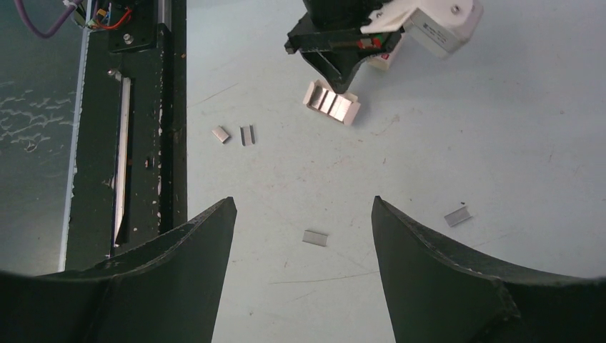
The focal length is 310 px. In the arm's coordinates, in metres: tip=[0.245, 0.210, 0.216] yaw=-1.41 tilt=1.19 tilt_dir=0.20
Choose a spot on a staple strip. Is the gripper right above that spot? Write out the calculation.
Staple strip: pixel (315, 238)
Spot straight below the gripper: (322, 240)
Gap right in the picture ≈ -0.008 m
Gap up in the picture ≈ 0.002 m
Picture right, in the arm's axes = (cos(yaw), sin(yaw)) = (cos(-1.41), sin(-1.41)) = (0.160, -0.987)
Picture up, in the arm's axes = (-sin(yaw), cos(yaw)) = (0.987, 0.160)
Move = gap right × picture right + gap up × picture up = -0.008 × (0.160, -0.987) + 0.002 × (0.987, 0.160) = (0.001, 0.008) m
New position = tip + move = (0.245, 0.210) + (0.001, 0.008) = (0.246, 0.218) m
Distance to move = √(0.001² + 0.008²) = 0.008 m
Lined up (within 0.02 m)? 0.008 < 0.02, so yes
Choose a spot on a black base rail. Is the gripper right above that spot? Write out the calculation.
Black base rail: pixel (129, 128)
Spot straight below the gripper: (322, 240)
Gap right in the picture ≈ -0.257 m
Gap up in the picture ≈ 0.149 m
Picture right, in the arm's axes = (cos(yaw), sin(yaw)) = (cos(-1.41), sin(-1.41)) = (0.160, -0.987)
Picture up, in the arm's axes = (-sin(yaw), cos(yaw)) = (0.987, 0.160)
Move = gap right × picture right + gap up × picture up = -0.257 × (0.160, -0.987) + 0.149 × (0.987, 0.160) = (0.106, 0.277) m
New position = tip + move = (0.245, 0.210) + (0.106, 0.277) = (0.351, 0.487) m
Distance to move = √(0.106² + 0.277²) = 0.297 m
Lined up (within 0.02 m)? 0.297 ≥ 0.02, so no
